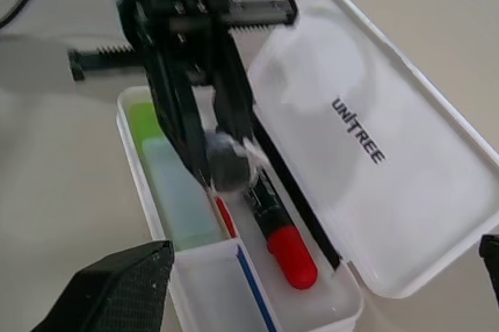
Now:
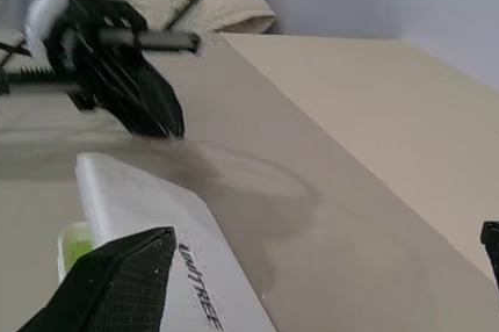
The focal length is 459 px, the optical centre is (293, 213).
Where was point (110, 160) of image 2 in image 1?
hidden
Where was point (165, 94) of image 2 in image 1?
moved
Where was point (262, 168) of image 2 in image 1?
hidden
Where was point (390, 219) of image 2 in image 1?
hidden
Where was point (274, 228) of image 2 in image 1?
hidden
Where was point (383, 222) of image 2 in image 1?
hidden
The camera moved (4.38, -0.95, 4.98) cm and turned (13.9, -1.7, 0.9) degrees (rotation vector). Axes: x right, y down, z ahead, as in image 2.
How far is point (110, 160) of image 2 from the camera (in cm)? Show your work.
Same point in image 1: hidden, so can't triangulate
Depth: about 25.6 cm
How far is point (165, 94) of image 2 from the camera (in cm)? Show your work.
Same point in image 1: it moved, so can't triangulate
Depth: about 23.8 cm
